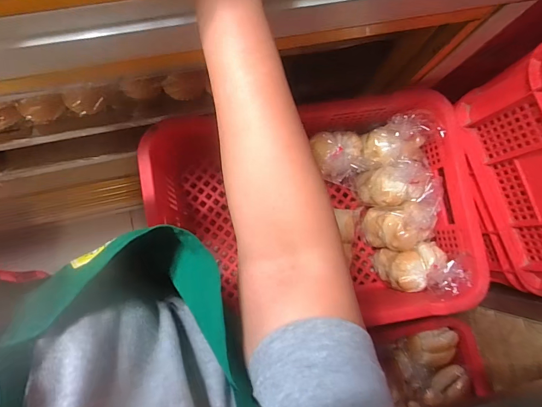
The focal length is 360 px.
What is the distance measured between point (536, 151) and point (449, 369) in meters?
0.552

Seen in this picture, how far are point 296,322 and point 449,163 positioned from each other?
19.24 inches

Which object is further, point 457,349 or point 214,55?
point 457,349

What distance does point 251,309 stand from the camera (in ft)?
0.874

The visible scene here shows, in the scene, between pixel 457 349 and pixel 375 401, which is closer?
pixel 375 401

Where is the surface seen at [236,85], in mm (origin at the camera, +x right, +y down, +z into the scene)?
(-25, -87, 264)

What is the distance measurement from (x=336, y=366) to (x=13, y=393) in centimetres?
16.7

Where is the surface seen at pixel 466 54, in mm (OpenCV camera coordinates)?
(279, -213, 510)

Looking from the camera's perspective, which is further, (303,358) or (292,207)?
(292,207)

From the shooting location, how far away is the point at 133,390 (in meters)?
0.205

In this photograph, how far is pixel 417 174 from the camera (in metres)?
0.616

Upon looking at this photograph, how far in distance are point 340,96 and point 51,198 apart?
0.796 meters

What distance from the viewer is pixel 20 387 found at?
0.553 ft

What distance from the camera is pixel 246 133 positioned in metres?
0.264

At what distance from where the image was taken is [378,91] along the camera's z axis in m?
0.707

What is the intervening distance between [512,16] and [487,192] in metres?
0.271

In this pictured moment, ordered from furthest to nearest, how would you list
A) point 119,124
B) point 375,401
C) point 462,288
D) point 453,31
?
point 119,124 > point 462,288 > point 453,31 > point 375,401

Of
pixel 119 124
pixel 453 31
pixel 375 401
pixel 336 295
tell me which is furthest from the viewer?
pixel 119 124

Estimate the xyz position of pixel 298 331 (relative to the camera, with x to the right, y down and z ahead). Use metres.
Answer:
(0.018, 0.083, 0.232)

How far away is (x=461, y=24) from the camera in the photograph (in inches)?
17.86

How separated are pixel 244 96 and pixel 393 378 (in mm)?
798

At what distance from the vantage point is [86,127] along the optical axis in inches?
27.76

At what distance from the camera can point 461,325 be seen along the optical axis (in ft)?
2.650
